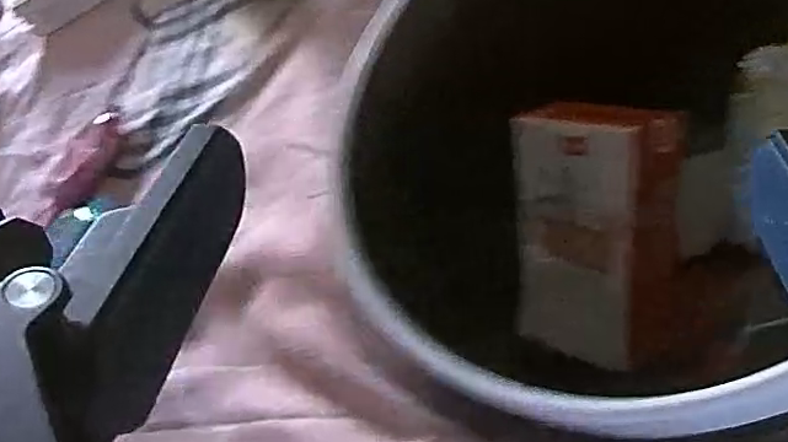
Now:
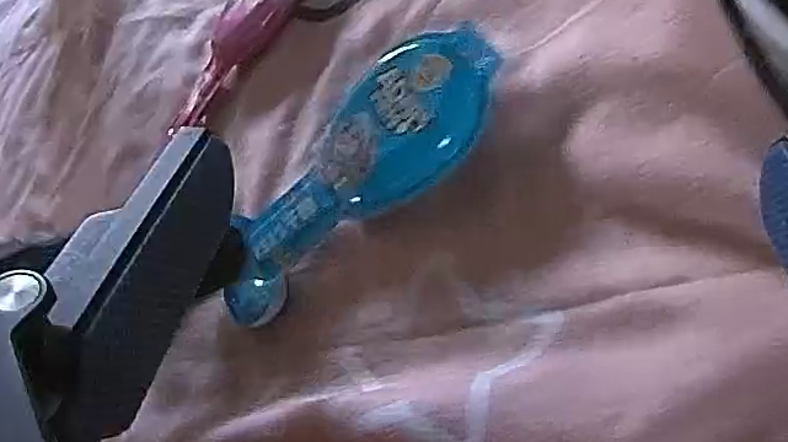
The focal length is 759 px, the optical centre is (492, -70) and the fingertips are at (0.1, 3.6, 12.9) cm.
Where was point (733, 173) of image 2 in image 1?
[337, 348]
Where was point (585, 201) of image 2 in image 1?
[256, 350]
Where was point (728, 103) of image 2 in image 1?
[341, 296]
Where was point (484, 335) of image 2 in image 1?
[188, 434]
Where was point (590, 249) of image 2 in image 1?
[255, 384]
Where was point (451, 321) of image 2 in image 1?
[170, 422]
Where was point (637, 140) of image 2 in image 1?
[289, 312]
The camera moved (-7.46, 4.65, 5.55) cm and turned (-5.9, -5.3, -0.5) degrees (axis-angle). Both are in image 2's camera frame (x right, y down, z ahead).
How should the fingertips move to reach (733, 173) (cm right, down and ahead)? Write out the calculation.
In image 1: (337, 348)
Lens distortion: too large to triangulate
Depth ≈ 14.1 cm
Right of the camera ≈ 4.8 cm
Down from the camera ≈ 4.9 cm
From the fingertips = (right, down, depth) - fingertips = (4.8, 4.9, 14.1) - (0.1, 3.6, 12.9) = (4.7, 1.3, 1.2) cm
Between the fingers? maybe
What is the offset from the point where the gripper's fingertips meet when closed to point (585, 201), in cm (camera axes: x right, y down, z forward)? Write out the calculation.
In image 1: (256, 350)
Lens distortion: too large to triangulate
Depth ≈ 16.1 cm
Right of the camera ≈ 2.1 cm
Down from the camera ≈ 6.1 cm
From the fingertips = (right, down, depth) - fingertips = (2.1, 6.1, 16.1) - (0.1, 3.6, 12.9) = (2.0, 2.5, 3.2) cm
Between the fingers? no
